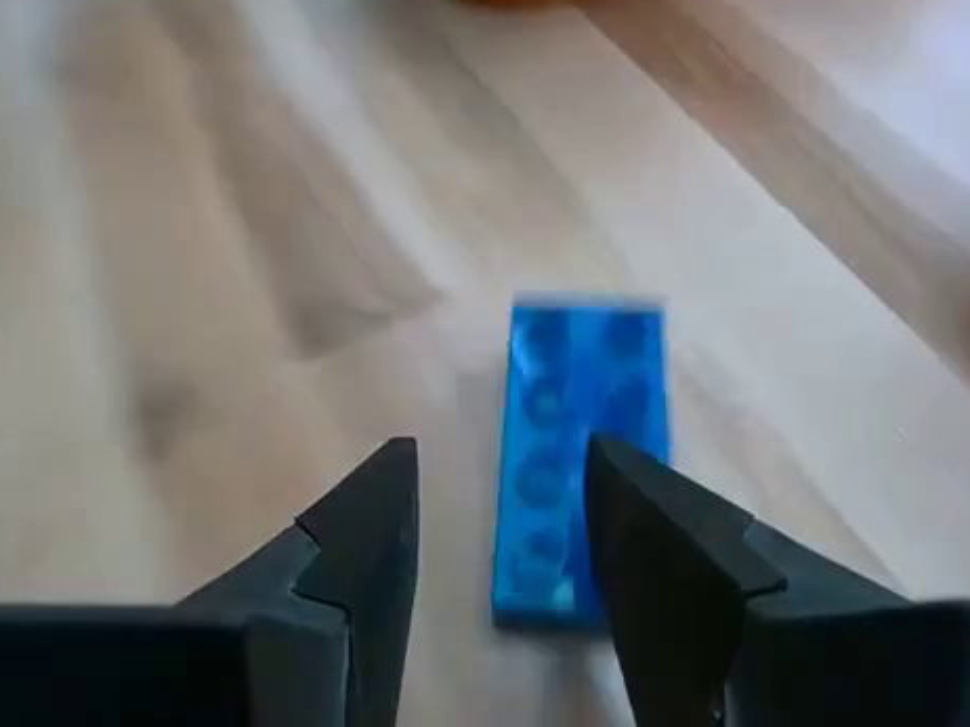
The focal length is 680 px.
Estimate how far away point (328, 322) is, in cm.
17.6
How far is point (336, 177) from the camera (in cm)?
20.4
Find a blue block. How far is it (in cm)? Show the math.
Pixel: (586, 347)
Opposite edges: (572, 630), (595, 303)
Apparent size = sqrt((595 - 572)**2 + (630 - 303)**2) = 328 px
Physical size ~ 6.4 cm
Distance = focal length * physical size / apparent size = 680 * 6.4 / 328 = 13.3 cm
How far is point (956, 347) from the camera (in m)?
0.155
